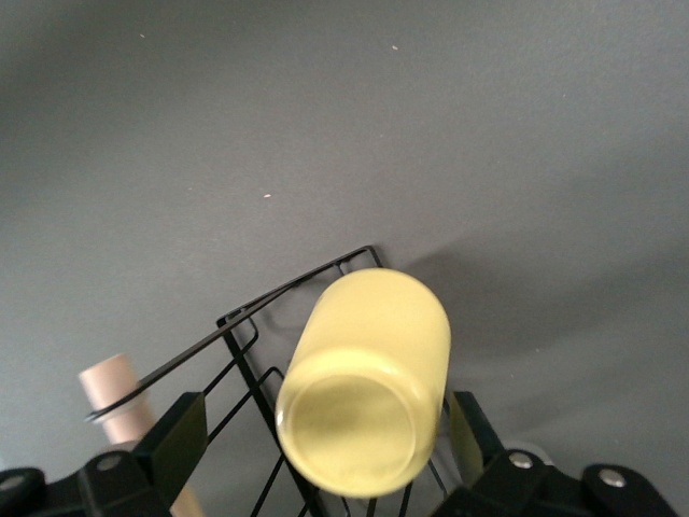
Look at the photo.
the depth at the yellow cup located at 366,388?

14 cm.

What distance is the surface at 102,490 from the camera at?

9 cm.

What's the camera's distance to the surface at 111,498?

9 cm.

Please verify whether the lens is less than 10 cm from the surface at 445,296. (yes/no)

No.

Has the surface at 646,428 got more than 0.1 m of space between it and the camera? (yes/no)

Yes.

